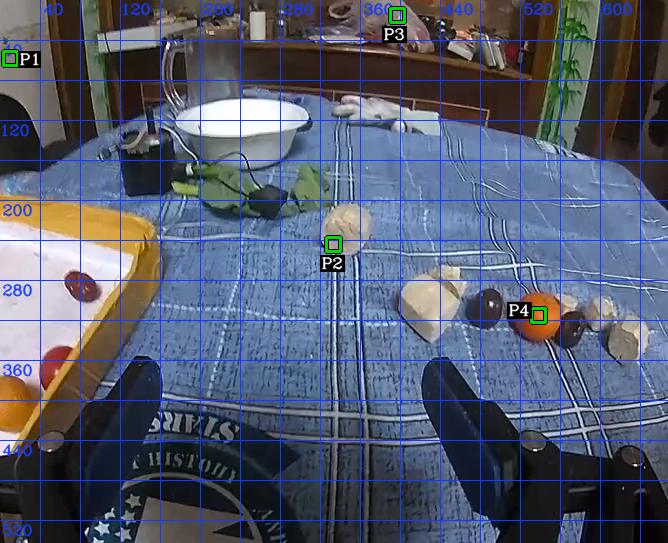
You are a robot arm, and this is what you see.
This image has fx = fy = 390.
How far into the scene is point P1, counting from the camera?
87.9 cm

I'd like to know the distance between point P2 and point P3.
78.6 cm

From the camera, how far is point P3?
78.9 cm

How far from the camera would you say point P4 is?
23.9 cm

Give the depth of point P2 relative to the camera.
30.1 cm

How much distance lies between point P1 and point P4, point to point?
164.3 cm

